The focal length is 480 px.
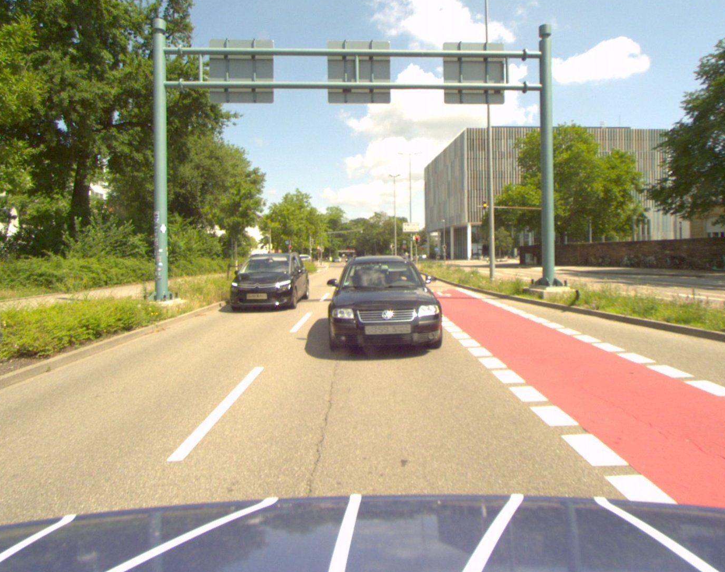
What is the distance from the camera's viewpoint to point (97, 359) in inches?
315

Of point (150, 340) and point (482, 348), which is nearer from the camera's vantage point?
point (482, 348)

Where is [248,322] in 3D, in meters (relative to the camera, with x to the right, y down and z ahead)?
(-2.86, 0.89, 11.95)

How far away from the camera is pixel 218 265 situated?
115ft

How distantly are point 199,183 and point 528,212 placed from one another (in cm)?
3221

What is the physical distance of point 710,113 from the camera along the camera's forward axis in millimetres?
29710

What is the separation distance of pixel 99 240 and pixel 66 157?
14.5ft

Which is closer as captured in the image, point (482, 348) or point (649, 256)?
point (482, 348)

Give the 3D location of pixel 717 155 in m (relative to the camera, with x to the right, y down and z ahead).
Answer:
(20.43, -7.54, 27.32)

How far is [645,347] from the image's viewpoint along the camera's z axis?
769 centimetres

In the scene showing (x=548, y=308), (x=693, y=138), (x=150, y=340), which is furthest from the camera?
(x=693, y=138)

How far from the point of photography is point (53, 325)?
7620mm

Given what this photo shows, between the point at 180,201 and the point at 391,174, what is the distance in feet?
147

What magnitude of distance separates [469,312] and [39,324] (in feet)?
30.9

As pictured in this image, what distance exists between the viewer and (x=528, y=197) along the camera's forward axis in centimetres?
4842

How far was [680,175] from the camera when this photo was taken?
100 ft

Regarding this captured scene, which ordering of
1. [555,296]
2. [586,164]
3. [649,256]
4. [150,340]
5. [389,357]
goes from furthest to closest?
[586,164] > [649,256] > [555,296] > [150,340] > [389,357]

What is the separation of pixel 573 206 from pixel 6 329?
5880cm

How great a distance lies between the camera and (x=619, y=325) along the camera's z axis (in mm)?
9245

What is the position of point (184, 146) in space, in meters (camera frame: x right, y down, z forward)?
(-10.26, -8.00, 26.80)

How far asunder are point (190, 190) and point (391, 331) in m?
35.2

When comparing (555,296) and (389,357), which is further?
(555,296)

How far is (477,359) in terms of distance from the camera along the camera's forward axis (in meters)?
7.24
